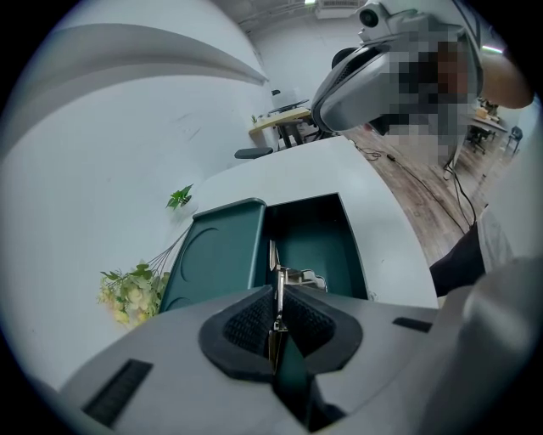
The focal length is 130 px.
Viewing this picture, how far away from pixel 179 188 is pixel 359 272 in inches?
22.79

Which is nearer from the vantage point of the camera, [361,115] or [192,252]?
[361,115]

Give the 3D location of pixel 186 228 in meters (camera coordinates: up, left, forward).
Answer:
(-0.028, 0.271, 0.351)

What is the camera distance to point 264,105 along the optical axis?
74.59 inches

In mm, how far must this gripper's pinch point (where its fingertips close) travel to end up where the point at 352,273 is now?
78

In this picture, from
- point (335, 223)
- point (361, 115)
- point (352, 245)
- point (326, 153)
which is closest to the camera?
point (361, 115)

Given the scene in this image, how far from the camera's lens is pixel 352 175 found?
0.23m

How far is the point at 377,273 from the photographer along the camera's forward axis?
0.12m

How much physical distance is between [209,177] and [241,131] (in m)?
0.73

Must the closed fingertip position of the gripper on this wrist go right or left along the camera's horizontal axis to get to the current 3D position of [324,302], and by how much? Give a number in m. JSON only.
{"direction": "right", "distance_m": 0.024}

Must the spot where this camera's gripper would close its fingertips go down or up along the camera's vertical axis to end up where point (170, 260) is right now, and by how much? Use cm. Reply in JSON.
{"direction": "down", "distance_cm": 5.2}

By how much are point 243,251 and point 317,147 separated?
38.3cm

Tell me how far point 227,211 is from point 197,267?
0.291ft

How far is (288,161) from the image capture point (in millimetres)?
359

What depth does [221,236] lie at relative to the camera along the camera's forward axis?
0.545 feet

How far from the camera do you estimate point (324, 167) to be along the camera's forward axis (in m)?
0.28

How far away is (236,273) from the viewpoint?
0.412ft

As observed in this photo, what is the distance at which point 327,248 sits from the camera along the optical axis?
16.4 centimetres

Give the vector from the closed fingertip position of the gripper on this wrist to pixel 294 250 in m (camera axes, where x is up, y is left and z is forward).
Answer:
(0.010, -0.022, 0.069)

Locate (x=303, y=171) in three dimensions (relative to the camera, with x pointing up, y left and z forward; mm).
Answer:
(120, -72, 301)

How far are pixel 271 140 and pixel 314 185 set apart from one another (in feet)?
6.33

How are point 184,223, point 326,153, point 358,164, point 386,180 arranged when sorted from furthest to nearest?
point 386,180, point 184,223, point 326,153, point 358,164

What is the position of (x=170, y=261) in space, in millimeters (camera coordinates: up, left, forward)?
(-107, 265, 270)

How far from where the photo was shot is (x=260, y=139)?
137.9 cm

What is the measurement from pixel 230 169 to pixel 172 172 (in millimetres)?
230

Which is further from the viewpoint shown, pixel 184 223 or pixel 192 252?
pixel 184 223

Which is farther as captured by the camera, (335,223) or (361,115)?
(335,223)
